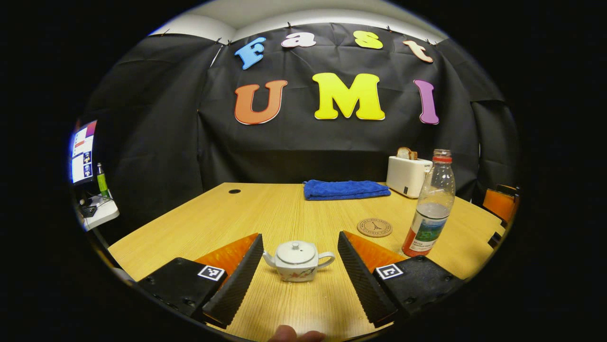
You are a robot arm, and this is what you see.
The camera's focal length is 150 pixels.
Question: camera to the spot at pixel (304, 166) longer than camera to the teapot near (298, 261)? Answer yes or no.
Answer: yes

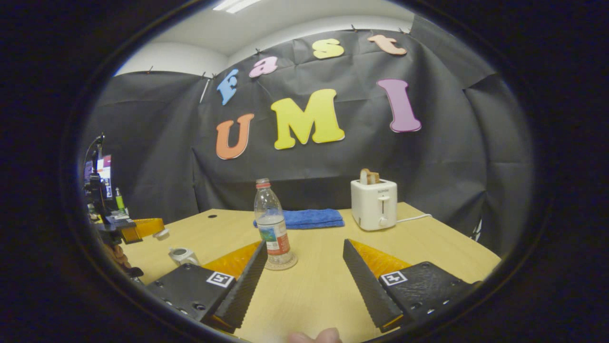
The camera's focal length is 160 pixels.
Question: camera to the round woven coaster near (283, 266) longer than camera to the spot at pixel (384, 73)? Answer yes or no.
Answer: no

